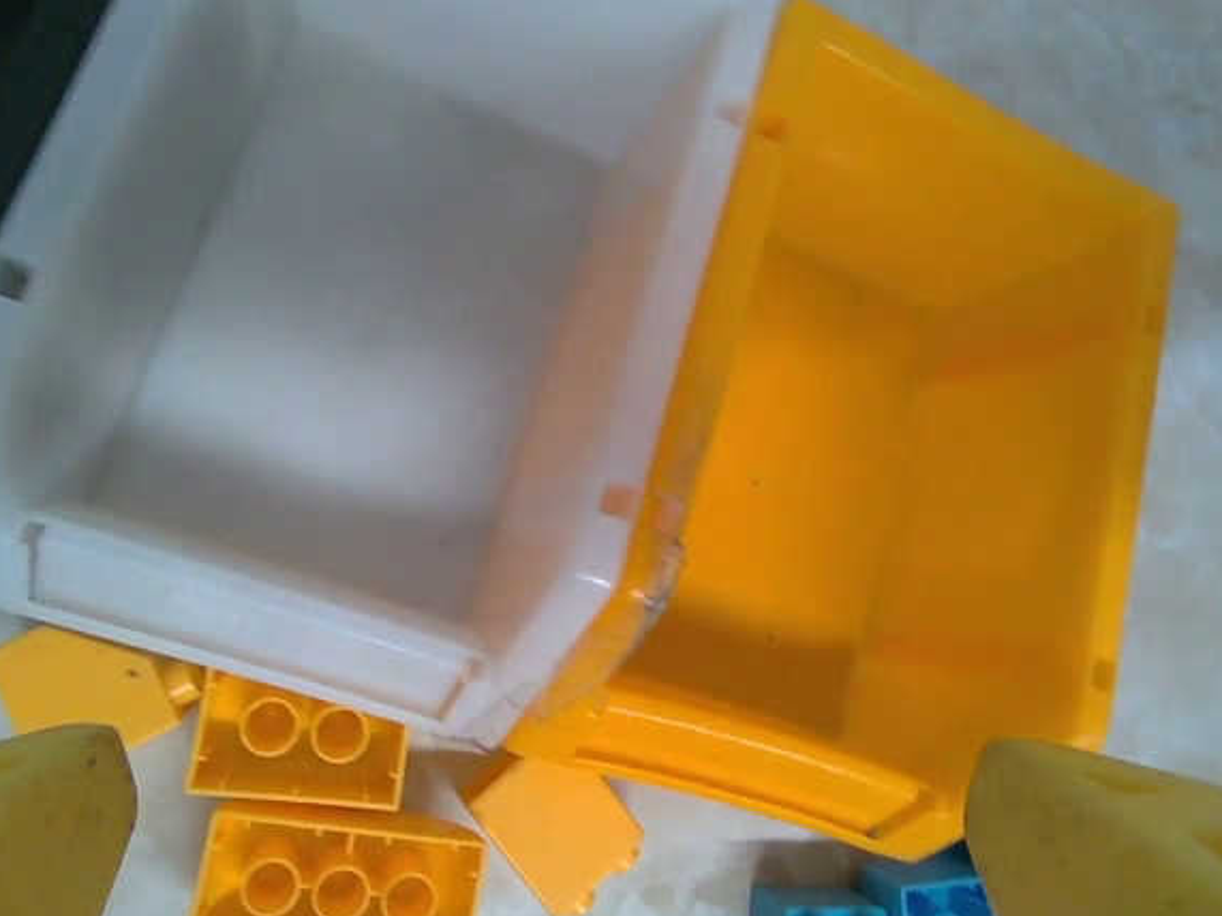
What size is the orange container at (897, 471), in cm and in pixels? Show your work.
Actual size ≈ 18.1 cm
Opposite edges: (777, 815), (1033, 134)
Size in the image = √((1033 - 777)² + (815 - 134)²) = 728 px
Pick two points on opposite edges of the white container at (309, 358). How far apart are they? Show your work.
Actual size ≈ 12.1 cm
Opposite edges: (21, 186), (674, 369)
Size in the image = √((674 - 21)² + (369 - 186)²) = 678 px
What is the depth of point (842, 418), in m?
0.266
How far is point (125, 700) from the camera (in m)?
0.177
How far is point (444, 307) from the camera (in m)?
0.235
